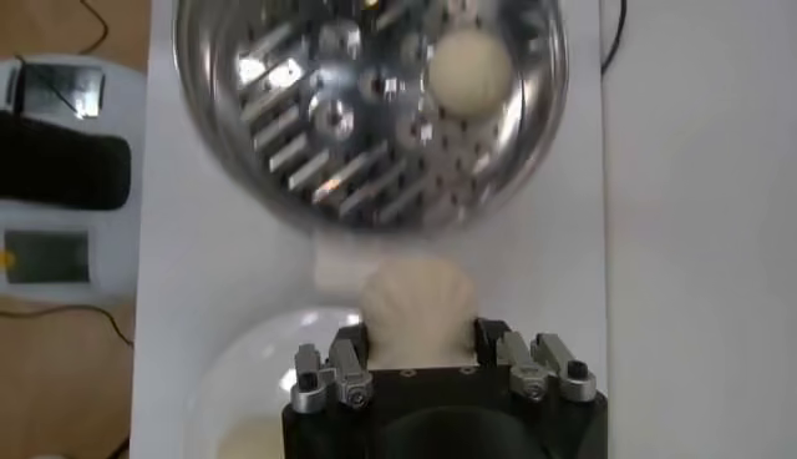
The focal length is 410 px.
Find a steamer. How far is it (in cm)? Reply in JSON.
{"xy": [300, 162], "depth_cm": 36.1}
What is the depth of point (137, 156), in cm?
94.3
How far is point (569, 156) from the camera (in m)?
0.563
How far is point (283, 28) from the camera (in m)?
0.355
